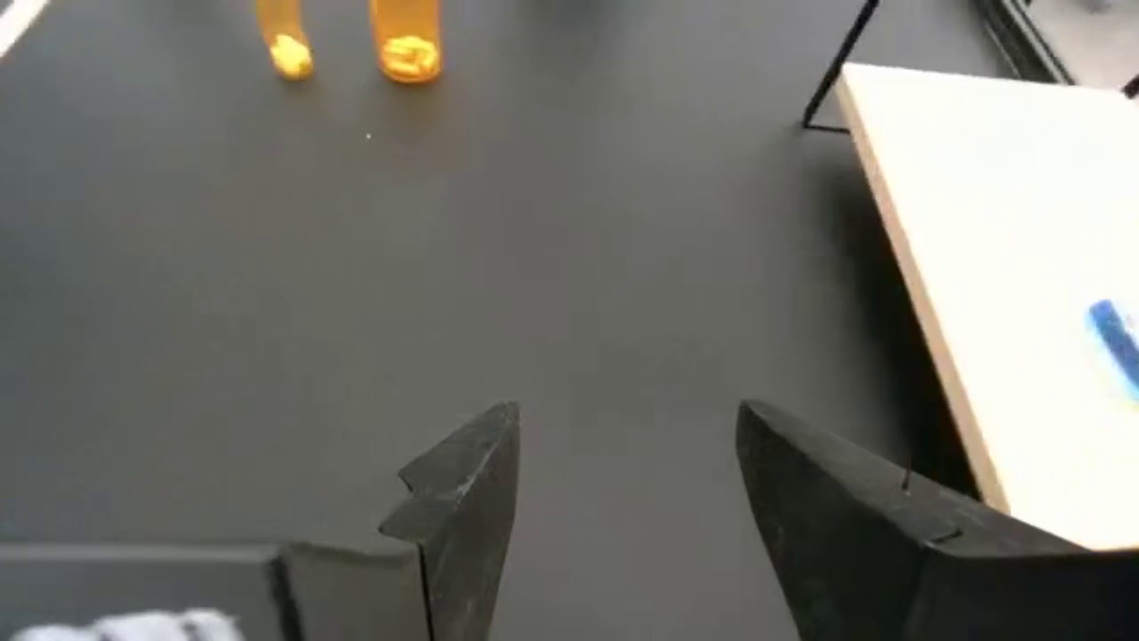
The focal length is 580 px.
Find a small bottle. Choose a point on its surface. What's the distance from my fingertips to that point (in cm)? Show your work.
Where the fingertips would meet: pixel (628, 422), depth ≈ 10.9 cm
Small bottle: pixel (404, 70), depth ≈ 35.5 cm
Forward = object depth - fingertip depth = 35.5 - 10.9 = 24.6 cm
Right of the fingertips ≈ -11.5 cm
Down from the fingertips ≈ -17.6 cm
Straight-line distance = √(forward² + right² + down²) = √(24.6² + (-11.5)² + (-17.6)²) = 32.4 cm
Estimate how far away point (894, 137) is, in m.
0.32
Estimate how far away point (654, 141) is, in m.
0.36
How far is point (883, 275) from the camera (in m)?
0.33
